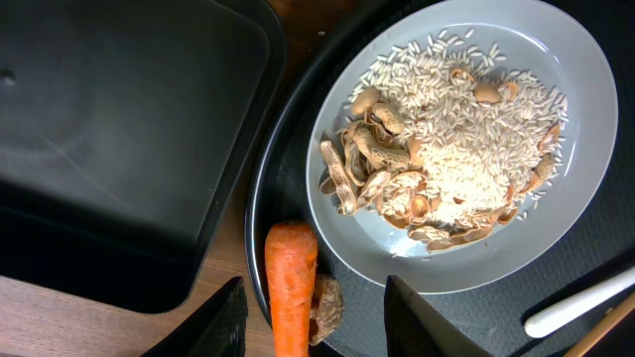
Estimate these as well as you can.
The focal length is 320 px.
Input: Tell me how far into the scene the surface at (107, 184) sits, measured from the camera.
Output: about 20.3 centimeters
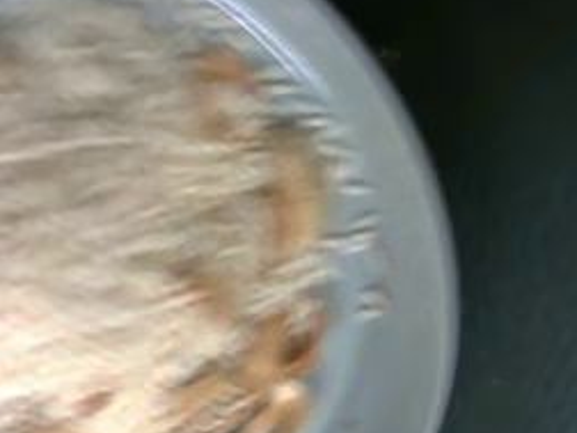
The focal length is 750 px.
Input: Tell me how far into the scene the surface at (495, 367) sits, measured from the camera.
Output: about 18.1 centimeters
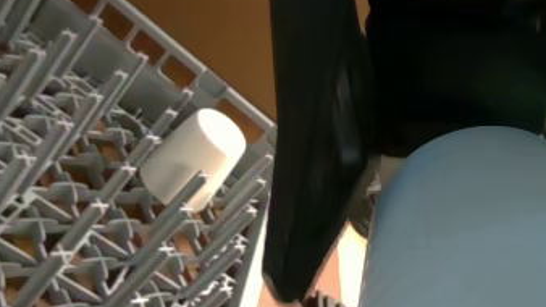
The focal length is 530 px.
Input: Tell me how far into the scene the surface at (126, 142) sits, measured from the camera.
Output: about 56.5 centimeters
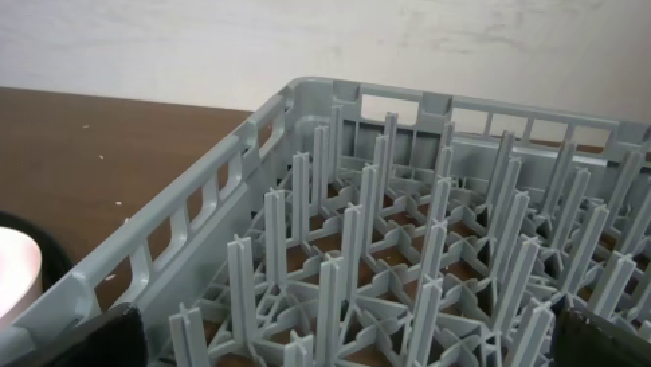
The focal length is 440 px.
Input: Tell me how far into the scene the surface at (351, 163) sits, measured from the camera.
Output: about 48.3 centimeters
